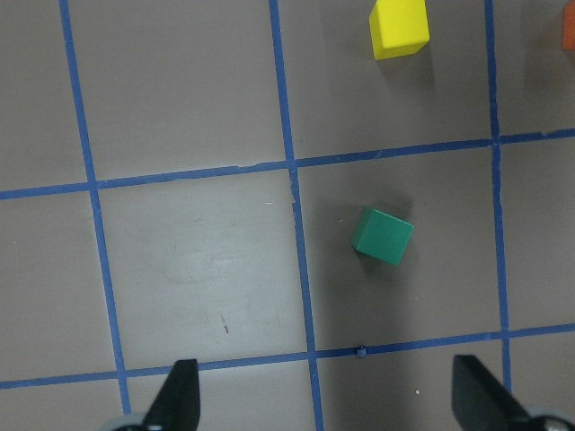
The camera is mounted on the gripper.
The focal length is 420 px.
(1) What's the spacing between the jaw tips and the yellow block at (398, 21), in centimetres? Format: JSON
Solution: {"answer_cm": 38.5}
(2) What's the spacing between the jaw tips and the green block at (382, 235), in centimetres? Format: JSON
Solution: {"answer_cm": 30.4}
